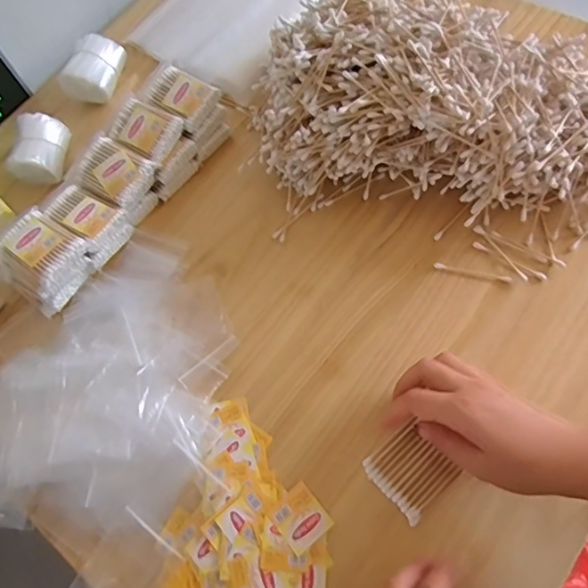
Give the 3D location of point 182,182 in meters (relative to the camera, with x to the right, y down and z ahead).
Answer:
(-0.124, -0.124, 0.563)

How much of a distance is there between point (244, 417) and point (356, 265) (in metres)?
0.181

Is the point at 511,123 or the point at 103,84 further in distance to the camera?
the point at 103,84

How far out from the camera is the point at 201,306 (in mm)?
507

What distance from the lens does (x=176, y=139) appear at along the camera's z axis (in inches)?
21.26

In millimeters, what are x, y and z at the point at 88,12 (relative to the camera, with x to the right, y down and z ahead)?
(-276, -379, 680)

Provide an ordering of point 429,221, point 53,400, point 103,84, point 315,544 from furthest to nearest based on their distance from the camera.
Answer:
point 103,84 > point 429,221 > point 53,400 > point 315,544

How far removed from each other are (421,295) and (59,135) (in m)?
0.456

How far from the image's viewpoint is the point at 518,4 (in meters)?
0.608

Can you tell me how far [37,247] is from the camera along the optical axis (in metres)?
0.479

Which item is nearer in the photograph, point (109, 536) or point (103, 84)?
point (109, 536)

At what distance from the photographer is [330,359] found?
470 millimetres

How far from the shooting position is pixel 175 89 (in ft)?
1.817

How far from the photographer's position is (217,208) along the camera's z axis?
1.795 feet

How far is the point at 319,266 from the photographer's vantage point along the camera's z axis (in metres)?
0.506

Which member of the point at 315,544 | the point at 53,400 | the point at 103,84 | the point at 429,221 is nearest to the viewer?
the point at 315,544

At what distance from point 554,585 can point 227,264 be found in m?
0.387

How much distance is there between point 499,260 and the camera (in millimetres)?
481

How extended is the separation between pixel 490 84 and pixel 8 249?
47.2 centimetres

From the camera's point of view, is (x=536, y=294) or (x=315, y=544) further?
(x=536, y=294)

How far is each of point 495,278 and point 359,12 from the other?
0.294 meters

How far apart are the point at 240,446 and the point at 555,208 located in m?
0.371

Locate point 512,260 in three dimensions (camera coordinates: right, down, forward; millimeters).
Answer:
(207, -32, 478)
